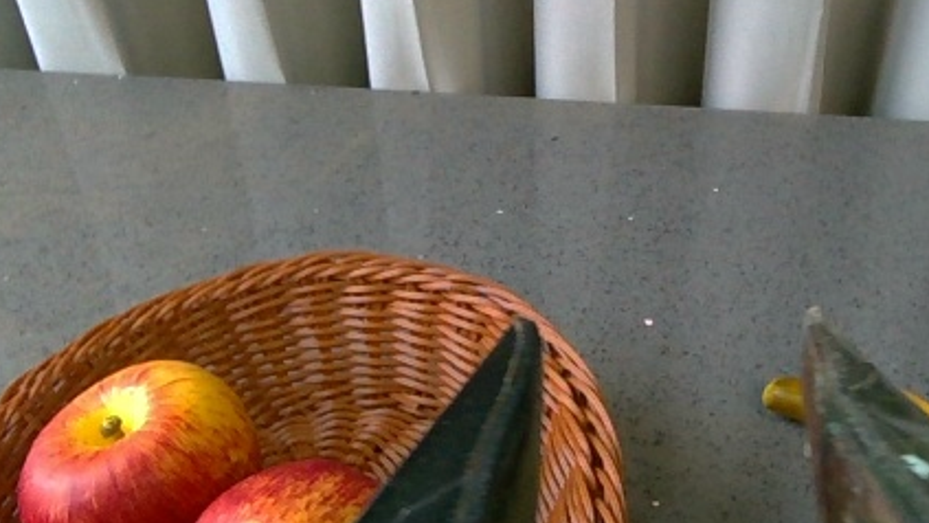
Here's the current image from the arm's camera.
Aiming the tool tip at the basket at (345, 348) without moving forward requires 118 millimeters to the left and 204 millimeters down.
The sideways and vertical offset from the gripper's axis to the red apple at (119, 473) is 162 millimeters to the left and 162 millimeters down.
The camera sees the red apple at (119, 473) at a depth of 286 millimeters.
